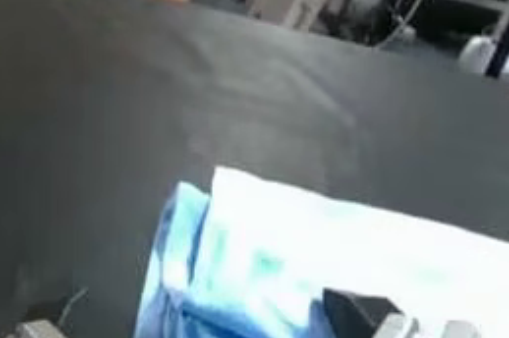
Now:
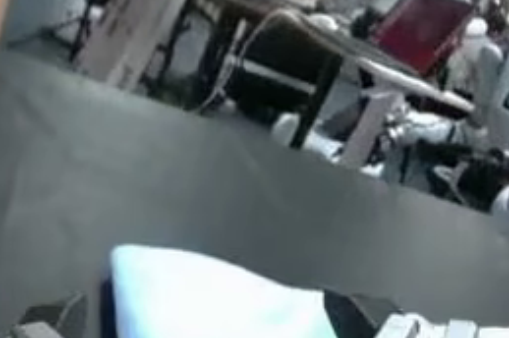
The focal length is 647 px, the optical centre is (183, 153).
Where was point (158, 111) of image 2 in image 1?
[413, 67]
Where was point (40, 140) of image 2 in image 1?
[326, 113]
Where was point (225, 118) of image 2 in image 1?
[406, 47]
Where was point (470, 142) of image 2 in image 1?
out of view
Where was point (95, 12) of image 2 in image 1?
out of view
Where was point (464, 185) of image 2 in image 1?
out of view
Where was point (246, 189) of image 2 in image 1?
out of view
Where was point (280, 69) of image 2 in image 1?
out of view
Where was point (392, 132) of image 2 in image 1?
out of view
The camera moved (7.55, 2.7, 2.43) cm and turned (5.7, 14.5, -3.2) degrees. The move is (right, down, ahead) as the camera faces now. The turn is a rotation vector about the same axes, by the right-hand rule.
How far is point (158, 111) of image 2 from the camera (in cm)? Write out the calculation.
Match in image 1: (413, 67)
Lens distortion: small
With the camera's turn undone = (413, 67) rotated by (-5.7, -14.5, 3.2) degrees = (242, 143)
Shift in x = 242 - 158 = 84 px
Pixels from centre = 242 - 183 = 59 px
Depth = (focal length * move right - pixels from centre * move ahead) / shift = (647 * 7.55 - 59 * 2.43) / 84 = (4884.85 - 143.37) / 84 = 4741.48 / 84 = 56.4 cm
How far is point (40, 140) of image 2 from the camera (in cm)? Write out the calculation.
Match in image 1: (326, 113)
Lens distortion: small
With the camera's turn undone = (326, 113) rotated by (-5.7, -14.5, 3.2) degrees = (160, 181)
Shift in x = 160 - 40 = 120 px
Pixels from centre = 160 - 183 = -23 px
Depth = (focal length * move right - pixels from centre * move ahead) / shift = (647 * 7.55 - (-23) * 2.43) / 120 = (4884.85 - (-55.89)) / 120 = 4940.74 / 120 = 41.2 cm
